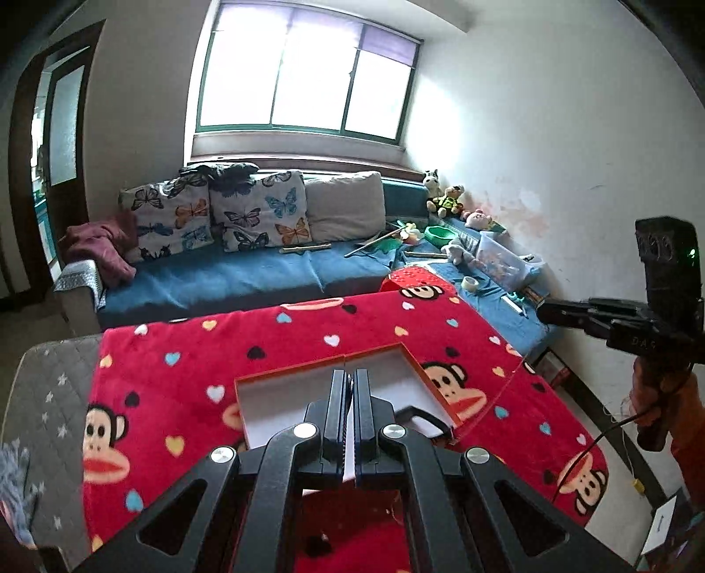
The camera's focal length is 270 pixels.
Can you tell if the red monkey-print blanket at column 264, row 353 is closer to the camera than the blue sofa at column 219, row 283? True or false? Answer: true
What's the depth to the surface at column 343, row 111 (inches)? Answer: 84.2 inches
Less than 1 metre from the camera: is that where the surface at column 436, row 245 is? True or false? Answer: false
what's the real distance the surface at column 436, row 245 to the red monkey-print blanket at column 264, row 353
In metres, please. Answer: 1.620 metres
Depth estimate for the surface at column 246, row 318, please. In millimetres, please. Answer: 537 millimetres
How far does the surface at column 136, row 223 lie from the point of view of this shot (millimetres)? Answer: 1117 millimetres
